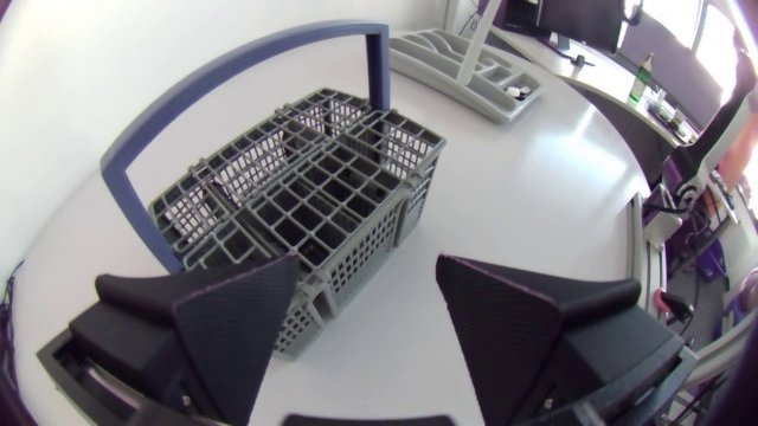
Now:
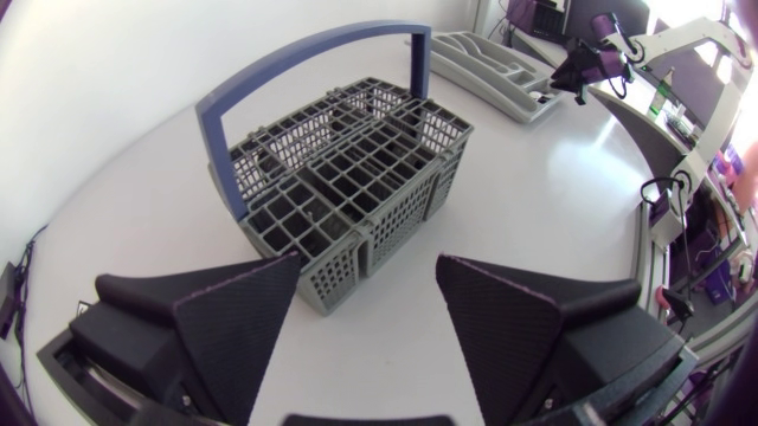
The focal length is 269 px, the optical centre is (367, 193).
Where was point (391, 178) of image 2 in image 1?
[346, 214]
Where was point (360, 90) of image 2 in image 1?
[313, 104]
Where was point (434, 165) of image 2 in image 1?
[398, 193]
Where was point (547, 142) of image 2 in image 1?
[527, 139]
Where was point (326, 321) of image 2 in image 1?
[294, 366]
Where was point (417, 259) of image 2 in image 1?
[389, 289]
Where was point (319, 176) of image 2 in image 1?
[260, 220]
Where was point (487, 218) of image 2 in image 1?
[467, 236]
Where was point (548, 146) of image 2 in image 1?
[528, 142]
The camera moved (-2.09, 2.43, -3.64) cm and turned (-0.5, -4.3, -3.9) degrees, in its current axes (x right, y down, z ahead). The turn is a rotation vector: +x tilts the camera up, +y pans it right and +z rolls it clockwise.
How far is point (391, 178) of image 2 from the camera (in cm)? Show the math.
Match in image 1: (346, 214)
Lens distortion: small
Corrected for the turn = (346, 214) rotated by (0.5, 4.3, 3.9) degrees = (365, 211)
Disparity in y = 211 - 178 = 33 px
Pixels from centre = 211 - 193 = 18 px
Depth = (focal length * move down - pixels from centre * move ahead) / disparity = (269 * 2.43 - 18 * (-3.64)) / 33 = (653.67 - (-65.52)) / 33 = 719.19 / 33 = 21.8 cm
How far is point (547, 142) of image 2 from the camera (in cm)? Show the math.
Match in image 1: (527, 139)
Lens distortion: too large to triangulate
Depth by eye ~ 43.1 cm
